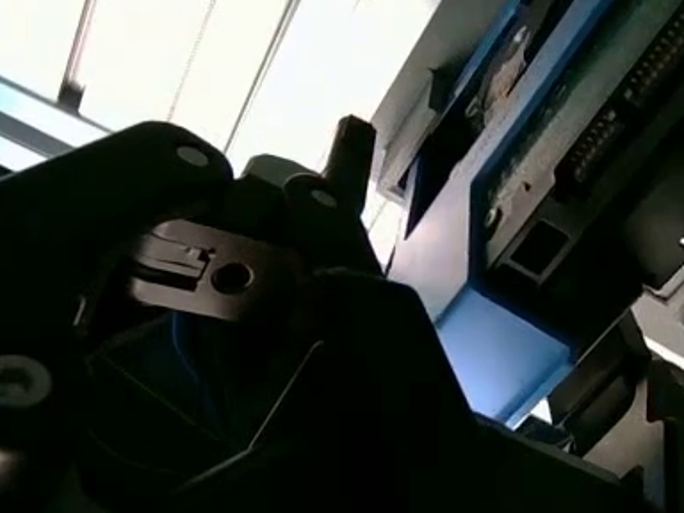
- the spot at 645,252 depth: 101 millimeters
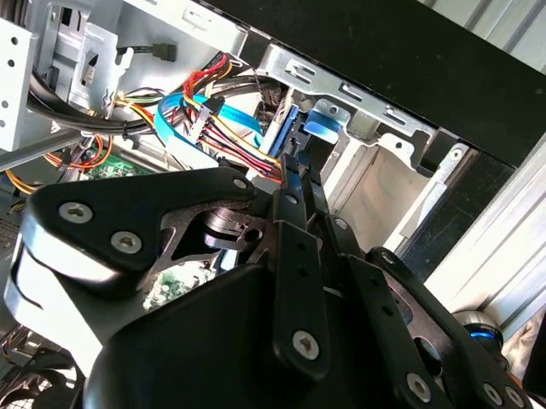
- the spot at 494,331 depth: 373 millimeters
